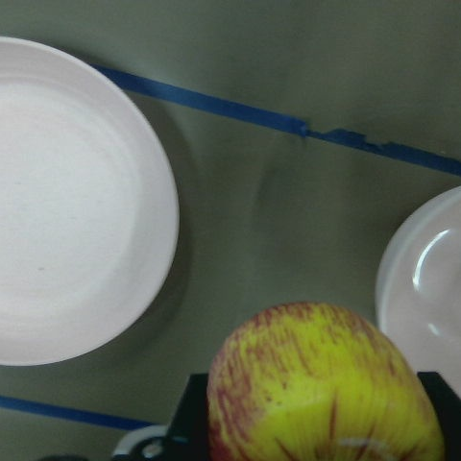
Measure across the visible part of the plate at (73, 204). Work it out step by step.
Real size ≈ 17.6 cm
Opposite edges: (72, 57), (72, 356)
Size in the image = 356 − 57 = 299 px
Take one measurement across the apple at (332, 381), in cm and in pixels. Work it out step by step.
Real size ≈ 6.5 cm
Opposite edges: (208, 381), (419, 381)
Size in the image = 419 − 208 = 211 px
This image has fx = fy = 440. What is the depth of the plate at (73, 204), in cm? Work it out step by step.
Depth = focal length × real size ÷ size in the image = 440 × 17.6 ÷ 299 = 25.9 cm
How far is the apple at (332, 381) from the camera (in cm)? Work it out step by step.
Depth = focal length × real size ÷ size in the image = 440 × 6.5 ÷ 211 = 13.6 cm
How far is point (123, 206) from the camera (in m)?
0.268
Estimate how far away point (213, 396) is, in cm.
13.3
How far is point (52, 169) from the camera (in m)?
0.268
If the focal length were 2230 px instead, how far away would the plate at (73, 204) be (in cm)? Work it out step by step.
Depth = focal length × real size ÷ size in the image = 2230 × 17.6 ÷ 299 = 131.3 cm
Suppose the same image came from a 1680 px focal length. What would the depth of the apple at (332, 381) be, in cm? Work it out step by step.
Depth = focal length × real size ÷ size in the image = 1680 × 6.5 ÷ 211 = 51.8 cm
